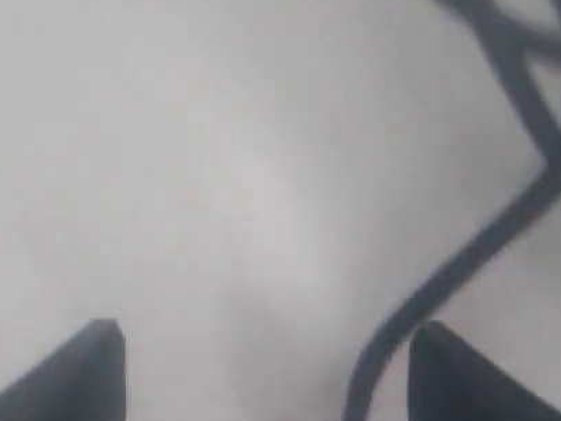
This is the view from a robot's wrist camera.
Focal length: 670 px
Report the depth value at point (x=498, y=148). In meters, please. around 0.177 m
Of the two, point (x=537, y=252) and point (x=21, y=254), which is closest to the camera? point (x=537, y=252)
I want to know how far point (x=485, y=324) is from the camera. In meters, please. around 0.179 m
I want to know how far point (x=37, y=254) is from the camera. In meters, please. around 0.205 m
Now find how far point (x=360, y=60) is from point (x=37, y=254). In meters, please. around 0.112 m
